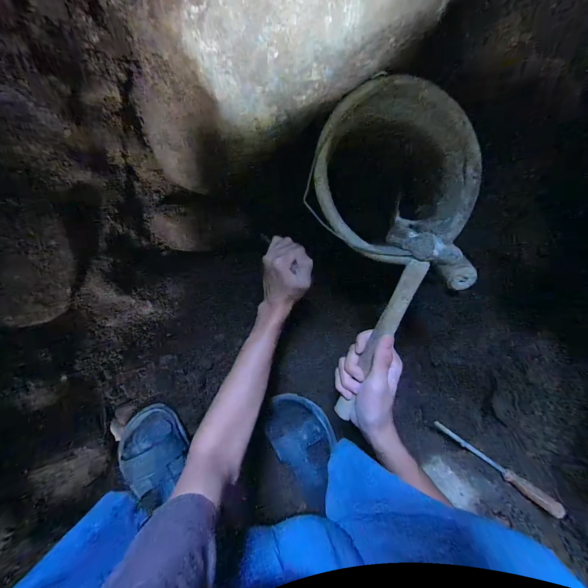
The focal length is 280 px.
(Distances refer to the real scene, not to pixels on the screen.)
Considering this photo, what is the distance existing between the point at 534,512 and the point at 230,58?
2.493 ft

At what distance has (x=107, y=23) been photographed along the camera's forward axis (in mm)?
360

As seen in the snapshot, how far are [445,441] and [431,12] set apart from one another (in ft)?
1.941

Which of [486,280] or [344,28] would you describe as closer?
[344,28]

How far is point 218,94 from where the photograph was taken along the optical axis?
366mm

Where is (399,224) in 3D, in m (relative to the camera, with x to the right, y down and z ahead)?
(0.163, -0.107, 0.435)

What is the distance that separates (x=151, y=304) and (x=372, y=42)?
0.487m

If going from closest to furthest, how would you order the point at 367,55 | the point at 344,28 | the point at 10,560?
the point at 344,28
the point at 367,55
the point at 10,560

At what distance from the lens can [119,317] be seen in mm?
479

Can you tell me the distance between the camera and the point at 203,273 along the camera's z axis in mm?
531

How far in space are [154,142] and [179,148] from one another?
0.047 metres

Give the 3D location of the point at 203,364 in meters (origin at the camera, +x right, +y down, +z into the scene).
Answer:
(-0.165, 0.129, 0.518)

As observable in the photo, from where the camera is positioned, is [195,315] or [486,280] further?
[195,315]

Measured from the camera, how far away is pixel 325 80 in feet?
1.057

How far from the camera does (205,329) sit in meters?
0.527

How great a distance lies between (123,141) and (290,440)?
0.560 m

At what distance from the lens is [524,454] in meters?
0.446

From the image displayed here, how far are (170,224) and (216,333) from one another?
21.3 centimetres

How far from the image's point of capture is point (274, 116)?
0.353 meters

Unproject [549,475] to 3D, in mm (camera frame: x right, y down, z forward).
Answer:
(382, 272, 422)

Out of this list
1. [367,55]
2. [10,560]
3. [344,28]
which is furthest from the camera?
[10,560]

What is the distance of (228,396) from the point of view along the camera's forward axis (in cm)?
37.7

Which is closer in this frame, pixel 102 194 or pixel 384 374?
pixel 384 374
